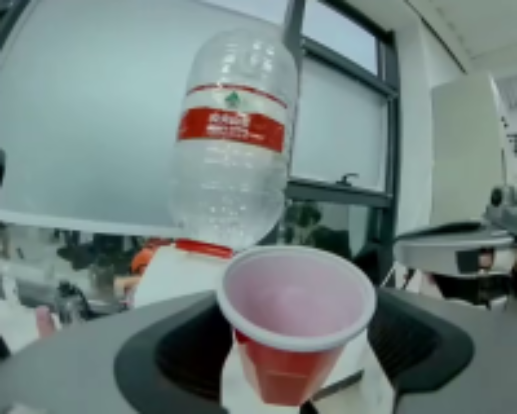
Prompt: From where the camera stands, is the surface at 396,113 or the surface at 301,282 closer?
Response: That would be the surface at 301,282.

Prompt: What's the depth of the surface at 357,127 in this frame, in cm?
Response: Roughly 107.5 centimetres.

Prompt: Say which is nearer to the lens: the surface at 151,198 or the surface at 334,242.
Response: The surface at 151,198 is nearer.

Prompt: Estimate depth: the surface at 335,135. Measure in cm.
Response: Approximately 102.4 centimetres.

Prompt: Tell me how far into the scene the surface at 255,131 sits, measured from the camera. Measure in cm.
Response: 30.1 centimetres from the camera.

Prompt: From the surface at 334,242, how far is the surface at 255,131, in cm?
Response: Somewhere around 105.2 centimetres.

